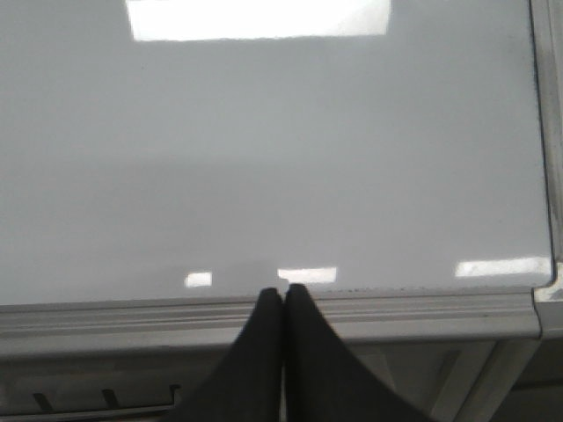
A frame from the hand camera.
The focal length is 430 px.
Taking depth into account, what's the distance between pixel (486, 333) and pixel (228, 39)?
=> About 162 millimeters.
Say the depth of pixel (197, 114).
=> About 182 millimeters.
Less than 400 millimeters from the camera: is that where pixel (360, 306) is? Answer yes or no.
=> Yes.
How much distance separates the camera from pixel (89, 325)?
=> About 161 millimeters.
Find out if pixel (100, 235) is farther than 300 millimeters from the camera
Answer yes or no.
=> No.
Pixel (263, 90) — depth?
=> About 186 millimeters.
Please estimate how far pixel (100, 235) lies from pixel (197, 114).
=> About 63 millimeters.
